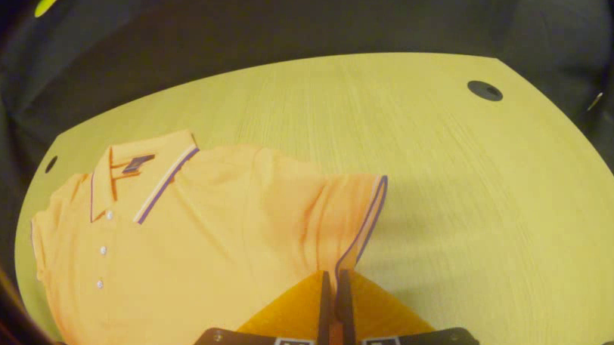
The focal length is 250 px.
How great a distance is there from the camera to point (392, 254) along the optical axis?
14.2cm

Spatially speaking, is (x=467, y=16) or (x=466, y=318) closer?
(x=466, y=318)

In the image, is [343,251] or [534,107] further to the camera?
[534,107]

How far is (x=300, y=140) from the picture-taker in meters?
0.236

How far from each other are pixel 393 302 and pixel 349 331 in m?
0.033

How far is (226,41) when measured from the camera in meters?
0.324

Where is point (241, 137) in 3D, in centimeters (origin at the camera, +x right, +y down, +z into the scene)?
(-7.2, -4.3, 25.4)

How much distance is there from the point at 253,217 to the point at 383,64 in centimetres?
31.0

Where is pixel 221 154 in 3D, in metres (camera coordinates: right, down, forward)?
(-0.089, -0.021, 0.237)

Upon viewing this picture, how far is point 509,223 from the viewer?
0.443 feet

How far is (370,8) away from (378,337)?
0.415m

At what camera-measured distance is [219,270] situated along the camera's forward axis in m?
0.152

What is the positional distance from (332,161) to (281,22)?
10.76 inches

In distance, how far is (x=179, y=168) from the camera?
0.753ft

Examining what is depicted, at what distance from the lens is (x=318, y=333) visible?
76 millimetres

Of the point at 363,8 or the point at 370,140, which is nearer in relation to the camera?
the point at 370,140

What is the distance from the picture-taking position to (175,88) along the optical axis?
15.05 inches
